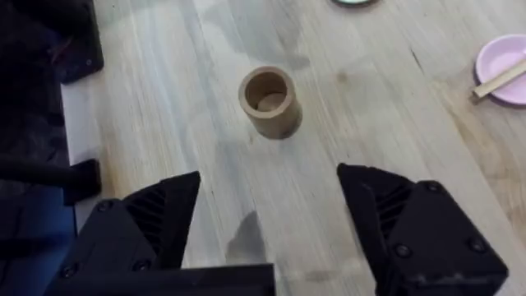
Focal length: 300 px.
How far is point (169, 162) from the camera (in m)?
0.367
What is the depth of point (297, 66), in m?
0.372
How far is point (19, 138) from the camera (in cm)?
141.1
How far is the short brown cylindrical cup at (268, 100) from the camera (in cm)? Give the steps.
Actual span ~ 8.2 cm
Edge pixels: (259, 68), (280, 138)
Span in the image = sqrt((280 - 259)**2 + (138 - 68)**2) = 73 px
Depth = focal length * actual span / span in the image = 300 * 8.2 / 73 = 33.7 cm
